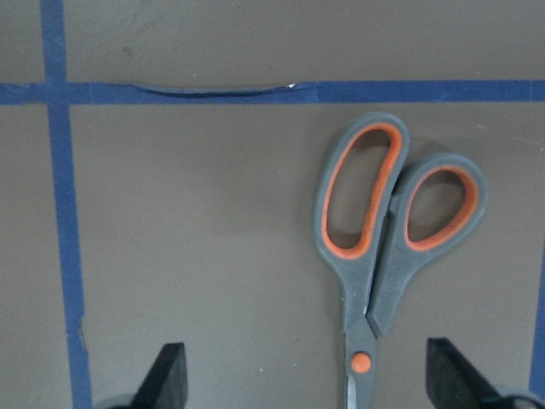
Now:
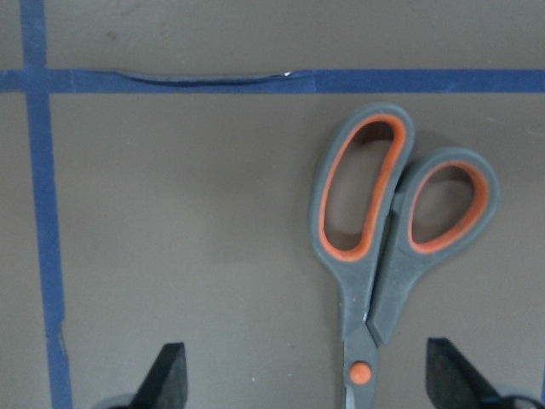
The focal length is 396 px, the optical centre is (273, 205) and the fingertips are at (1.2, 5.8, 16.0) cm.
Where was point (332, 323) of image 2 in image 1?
[335, 316]
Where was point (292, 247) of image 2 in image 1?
[297, 246]
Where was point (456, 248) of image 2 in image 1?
[448, 246]
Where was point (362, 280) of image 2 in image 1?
[362, 276]
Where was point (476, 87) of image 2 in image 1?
[466, 97]
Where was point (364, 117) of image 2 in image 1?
[362, 125]
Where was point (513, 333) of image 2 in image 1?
[504, 325]
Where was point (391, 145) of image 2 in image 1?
[388, 151]
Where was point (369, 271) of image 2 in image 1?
[368, 268]
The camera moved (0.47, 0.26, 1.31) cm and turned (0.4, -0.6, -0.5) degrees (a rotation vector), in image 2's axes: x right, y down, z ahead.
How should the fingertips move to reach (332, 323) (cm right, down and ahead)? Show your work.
Match in image 1: (335, 316)
Lens distortion: small
Corrected for the turn = (335, 316) rotated by (-0.4, 0.6, 0.5) degrees = (338, 320)
Disparity in x = 338 - 332 = 6 px, too small to triangulate
Estimated depth ≈ 18.7 cm
Right of the camera = (x - centre x) * depth / focal length = (332 - 273) * 18.7 / 396 = 2.8 cm
Down from the camera = (y - centre y) * depth / focal length = (323 - 205) * 18.7 / 396 = 5.6 cm
Offset = (right, down, depth) - fingertips = (2.8, 5.6, 18.7) - (1.2, 5.8, 16.0) = (1.6, -0.2, 2.7) cm
Between the fingers? no
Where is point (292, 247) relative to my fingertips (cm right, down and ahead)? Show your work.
Match in image 1: (297, 246)
Lens distortion: small
Corrected for the turn = (297, 246) rotated by (-0.4, 0.6, 0.5) degrees = (301, 249)
Disparity in x = 301 - 292 = 9 px, too small to triangulate
Estimated depth ≈ 18.1 cm
Right of the camera = (x - centre x) * depth / focal length = (292 - 273) * 18.1 / 396 = 0.9 cm
Down from the camera = (y - centre y) * depth / focal length = (247 - 205) * 18.1 / 396 = 1.9 cm
Offset = (right, down, depth) - fingertips = (0.9, 1.9, 18.1) - (1.2, 5.8, 16.0) = (-0.3, -3.9, 2.1) cm
Between the fingers? no
